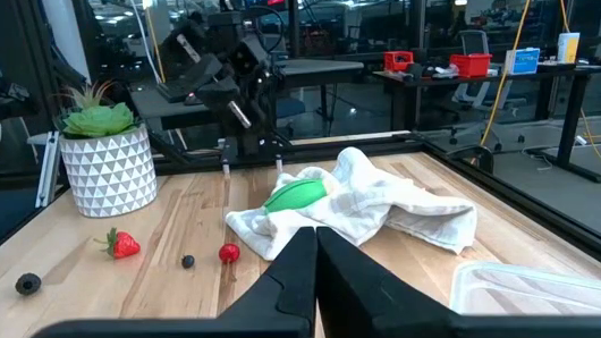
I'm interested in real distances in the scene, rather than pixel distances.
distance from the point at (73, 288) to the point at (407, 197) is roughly 39.4 cm
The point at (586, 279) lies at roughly 38.0 cm from the camera.
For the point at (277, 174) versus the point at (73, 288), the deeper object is the point at (277, 174).
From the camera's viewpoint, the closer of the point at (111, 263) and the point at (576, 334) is the point at (576, 334).
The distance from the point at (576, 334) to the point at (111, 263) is 49.1 cm.
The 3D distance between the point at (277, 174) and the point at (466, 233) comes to 37.0 cm.
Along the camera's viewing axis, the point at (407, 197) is 43.5 cm out.
